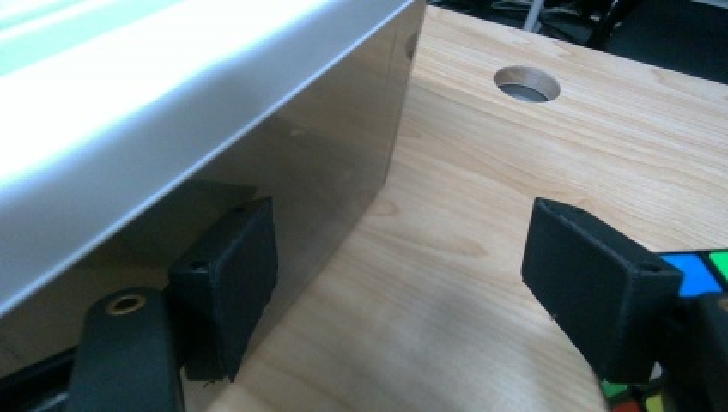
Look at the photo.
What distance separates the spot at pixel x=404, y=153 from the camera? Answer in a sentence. The camera is separated from the spot at pixel x=404, y=153 by 23.3 cm.
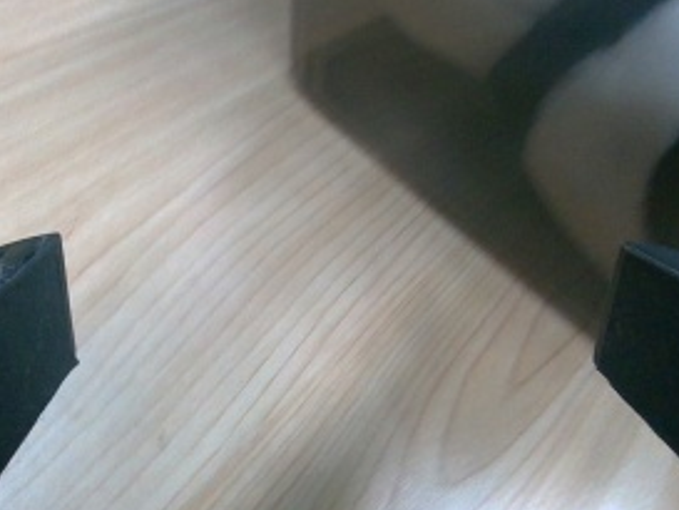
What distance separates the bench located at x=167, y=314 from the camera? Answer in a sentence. The camera is separated from the bench located at x=167, y=314 by 15.7 cm.
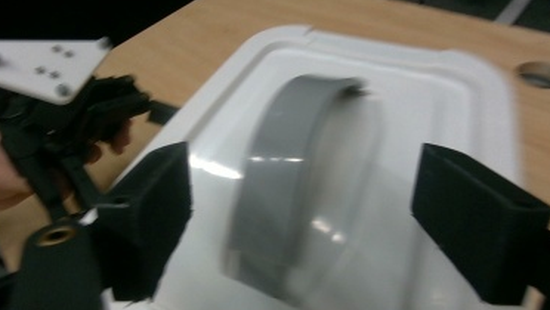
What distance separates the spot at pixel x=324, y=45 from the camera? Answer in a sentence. The camera is separated from the spot at pixel x=324, y=45 by 23.1 cm.
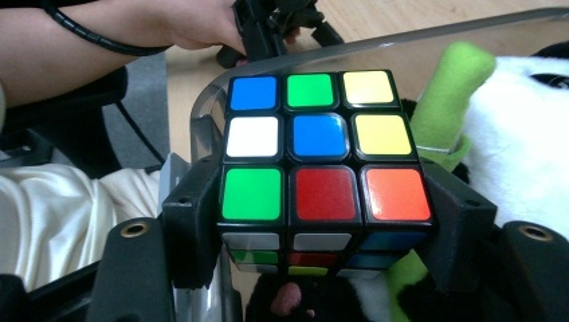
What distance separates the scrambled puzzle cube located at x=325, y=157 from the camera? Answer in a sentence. The camera is separated from the scrambled puzzle cube located at x=325, y=157 by 8.4 cm.
